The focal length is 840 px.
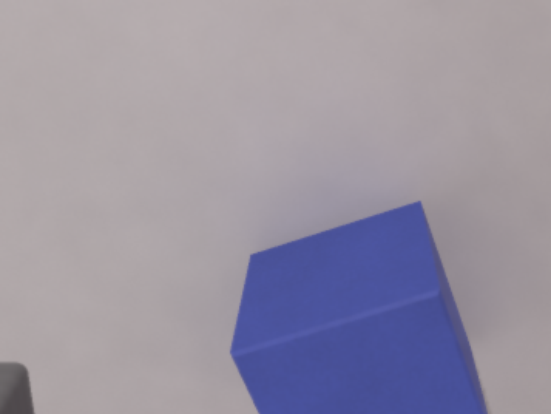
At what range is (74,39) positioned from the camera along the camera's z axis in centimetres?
15.2

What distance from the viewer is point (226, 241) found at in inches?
6.55

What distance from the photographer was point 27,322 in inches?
6.97

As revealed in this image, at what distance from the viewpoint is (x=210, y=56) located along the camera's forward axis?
15.1cm

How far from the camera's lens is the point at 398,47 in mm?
148

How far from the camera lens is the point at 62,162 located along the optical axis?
0.531 feet

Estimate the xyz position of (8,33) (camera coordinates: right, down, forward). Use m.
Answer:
(-0.047, -0.031, 0.152)

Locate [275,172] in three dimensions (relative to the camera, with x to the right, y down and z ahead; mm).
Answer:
(0, -7, 160)

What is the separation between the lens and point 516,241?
16.2 cm

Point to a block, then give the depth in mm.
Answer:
[360,345], 133 mm

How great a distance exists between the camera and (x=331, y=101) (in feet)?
0.502
